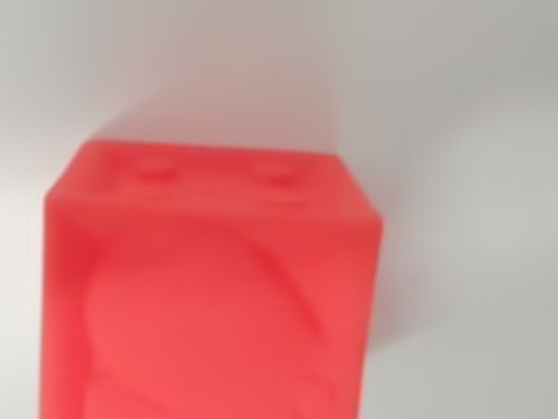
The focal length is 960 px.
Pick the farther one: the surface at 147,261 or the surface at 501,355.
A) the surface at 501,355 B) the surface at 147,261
A
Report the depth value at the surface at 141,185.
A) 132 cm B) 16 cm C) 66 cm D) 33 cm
B
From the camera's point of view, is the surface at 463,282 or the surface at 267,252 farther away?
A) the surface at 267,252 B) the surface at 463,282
B
